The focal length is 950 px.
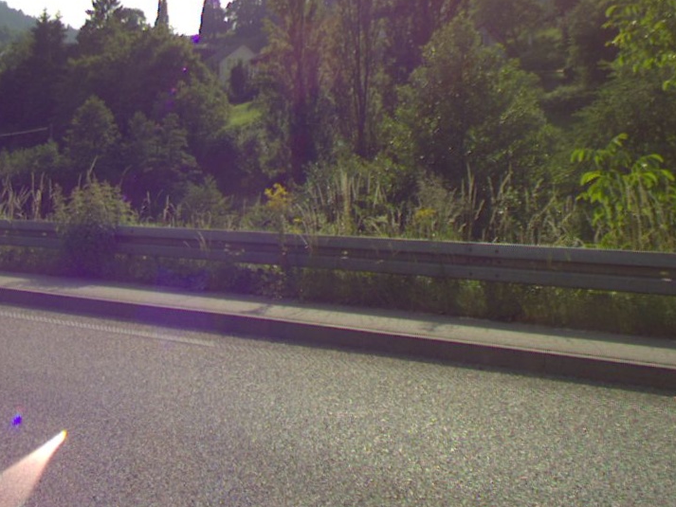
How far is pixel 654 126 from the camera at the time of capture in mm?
62324

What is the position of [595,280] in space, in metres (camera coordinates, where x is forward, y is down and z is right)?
(7.90, 0.16, 1.91)

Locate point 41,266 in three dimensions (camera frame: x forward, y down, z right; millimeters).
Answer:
(10652, 185, -3414)

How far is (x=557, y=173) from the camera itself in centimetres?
2905

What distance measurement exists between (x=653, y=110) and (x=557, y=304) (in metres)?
54.5

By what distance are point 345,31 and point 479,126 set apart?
4907 centimetres

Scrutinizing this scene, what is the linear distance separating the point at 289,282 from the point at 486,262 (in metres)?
1.80

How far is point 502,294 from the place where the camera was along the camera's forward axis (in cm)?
832

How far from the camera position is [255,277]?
9250 millimetres

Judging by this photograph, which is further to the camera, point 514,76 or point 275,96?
point 275,96

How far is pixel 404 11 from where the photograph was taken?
227 ft

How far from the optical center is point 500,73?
28.2 meters

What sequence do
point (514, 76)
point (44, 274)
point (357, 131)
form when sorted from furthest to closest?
point (357, 131)
point (514, 76)
point (44, 274)

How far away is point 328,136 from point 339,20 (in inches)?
356

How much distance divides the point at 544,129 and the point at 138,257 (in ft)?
68.8

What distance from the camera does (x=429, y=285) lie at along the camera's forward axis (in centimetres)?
856

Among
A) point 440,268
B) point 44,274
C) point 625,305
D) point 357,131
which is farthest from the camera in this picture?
point 357,131

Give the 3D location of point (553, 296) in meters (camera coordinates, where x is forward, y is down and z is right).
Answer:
(8.20, 0.30, 1.66)

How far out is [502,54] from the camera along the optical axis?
2856cm

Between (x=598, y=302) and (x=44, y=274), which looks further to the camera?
(x=44, y=274)

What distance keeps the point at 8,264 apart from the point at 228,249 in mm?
3096

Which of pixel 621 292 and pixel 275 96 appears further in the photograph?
pixel 275 96

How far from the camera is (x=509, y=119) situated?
2868 cm
